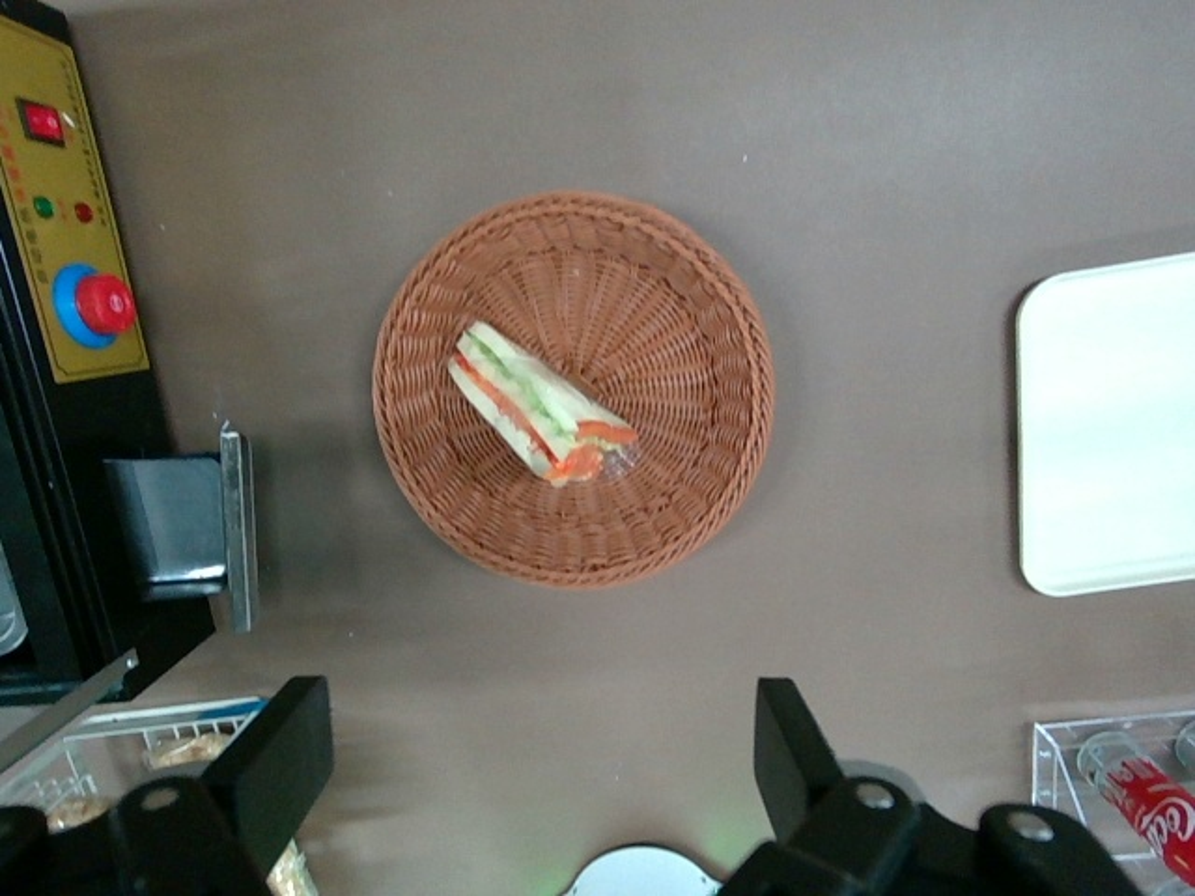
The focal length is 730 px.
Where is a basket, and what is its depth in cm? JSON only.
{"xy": [702, 297], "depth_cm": 52.4}
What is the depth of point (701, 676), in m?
0.645
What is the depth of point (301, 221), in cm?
55.3
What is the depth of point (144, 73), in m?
0.529
